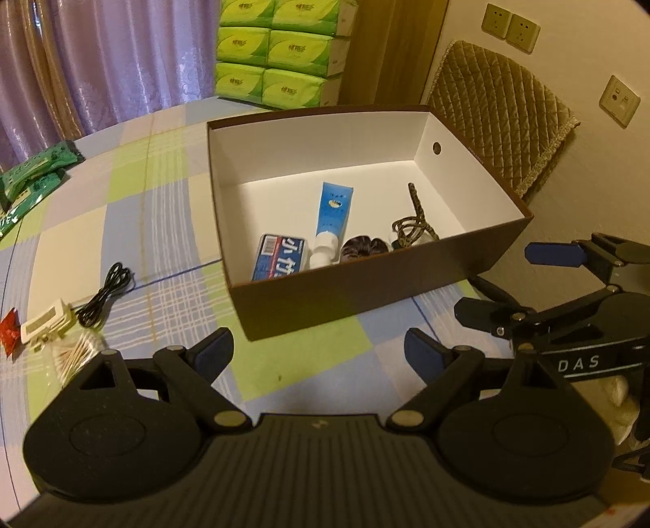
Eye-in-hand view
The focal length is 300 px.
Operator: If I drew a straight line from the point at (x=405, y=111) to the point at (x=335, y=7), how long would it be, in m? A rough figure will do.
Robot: 0.23 m
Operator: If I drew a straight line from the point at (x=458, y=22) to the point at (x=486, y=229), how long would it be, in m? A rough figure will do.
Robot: 0.77 m
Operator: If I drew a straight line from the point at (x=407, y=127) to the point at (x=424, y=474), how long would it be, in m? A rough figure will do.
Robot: 0.48 m
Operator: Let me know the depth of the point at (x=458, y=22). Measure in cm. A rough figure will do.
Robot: 60 cm
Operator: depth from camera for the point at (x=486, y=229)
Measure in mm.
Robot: 266 mm
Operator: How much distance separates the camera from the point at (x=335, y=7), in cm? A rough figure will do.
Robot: 38 cm
